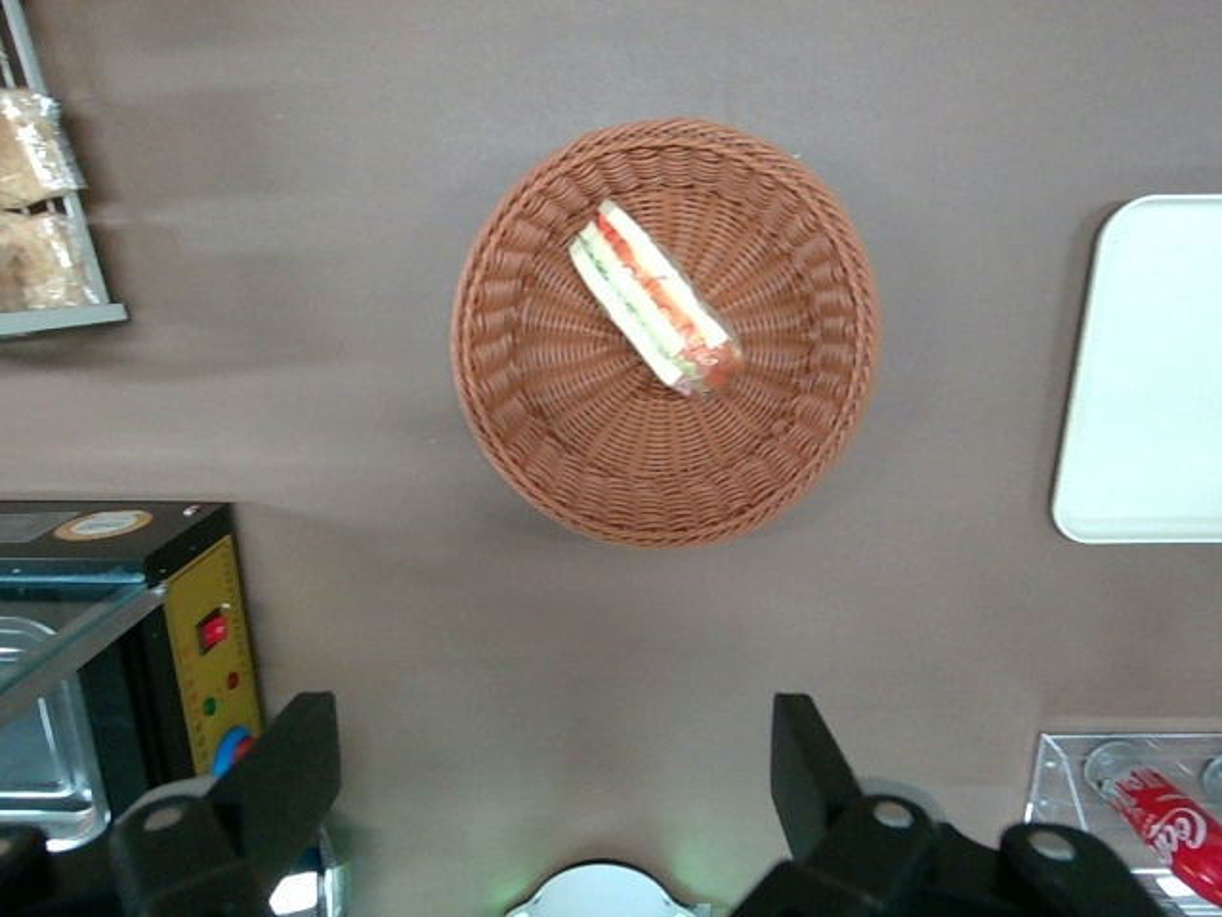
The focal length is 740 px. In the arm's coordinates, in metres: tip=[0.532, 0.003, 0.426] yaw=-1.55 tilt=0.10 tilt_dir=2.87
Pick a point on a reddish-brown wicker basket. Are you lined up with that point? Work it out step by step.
Reddish-brown wicker basket: pixel (634, 463)
Going straight down, the gripper lands at: (611, 398)
Error right in the image ≈ 0.017 m
Error up in the image ≈ -0.052 m
Image right, in the arm's axes = (cos(yaw), sin(yaw)) = (cos(-1.55), sin(-1.55)) = (0.021, -1.000)
Image up, in the arm's axes = (-sin(yaw), cos(yaw)) = (1.000, 0.021)
Move = error right * image right + error up * image up = 0.017 * (0.021, -1.000) + (-0.052) * (1.000, 0.021) = (-0.052, -0.018) m
Target = tip + move = (0.532, 0.003) + (-0.052, -0.018) = (0.480, -0.015) m
Distance to move = sqrt((-0.052)^2 + (-0.018)^2) = 0.055 m
Lined up (within 0.02 m)? 0.055 >= 0.02, so no
